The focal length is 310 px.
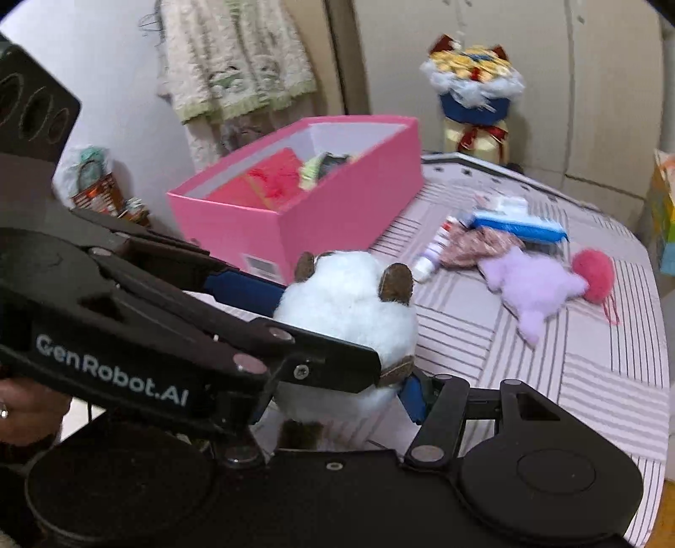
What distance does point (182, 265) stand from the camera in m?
0.140

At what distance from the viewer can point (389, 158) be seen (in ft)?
1.102

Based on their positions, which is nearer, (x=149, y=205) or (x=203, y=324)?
(x=203, y=324)

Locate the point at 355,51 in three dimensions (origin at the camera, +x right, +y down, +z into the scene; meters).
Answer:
(0.093, -1.049, 1.070)

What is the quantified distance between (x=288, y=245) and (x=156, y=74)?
5.243 ft

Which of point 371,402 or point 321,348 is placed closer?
point 321,348

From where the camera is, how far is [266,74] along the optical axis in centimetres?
94.7

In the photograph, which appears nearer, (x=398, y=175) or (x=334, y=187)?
(x=334, y=187)

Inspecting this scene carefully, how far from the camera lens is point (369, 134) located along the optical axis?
0.434 meters

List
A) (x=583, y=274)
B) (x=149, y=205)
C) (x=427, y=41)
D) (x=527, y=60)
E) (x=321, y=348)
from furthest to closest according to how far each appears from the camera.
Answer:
(x=149, y=205)
(x=427, y=41)
(x=527, y=60)
(x=583, y=274)
(x=321, y=348)

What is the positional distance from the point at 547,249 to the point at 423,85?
836 mm

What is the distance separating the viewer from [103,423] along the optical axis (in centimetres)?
5.7

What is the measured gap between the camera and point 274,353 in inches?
3.29

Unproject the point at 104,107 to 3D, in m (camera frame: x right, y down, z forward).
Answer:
(-1.067, -0.863, 0.977)

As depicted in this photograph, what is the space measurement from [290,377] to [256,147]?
0.418m

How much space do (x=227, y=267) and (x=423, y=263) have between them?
21.4 cm

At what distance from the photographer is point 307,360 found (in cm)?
9.4

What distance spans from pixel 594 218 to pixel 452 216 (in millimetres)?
254

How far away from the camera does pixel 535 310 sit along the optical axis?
23.5cm

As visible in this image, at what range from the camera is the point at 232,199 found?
400 millimetres

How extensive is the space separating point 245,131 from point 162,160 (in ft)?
1.532

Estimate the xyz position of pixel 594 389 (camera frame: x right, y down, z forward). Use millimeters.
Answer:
(220, 81, 187)

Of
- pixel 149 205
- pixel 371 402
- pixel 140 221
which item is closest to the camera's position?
pixel 371 402
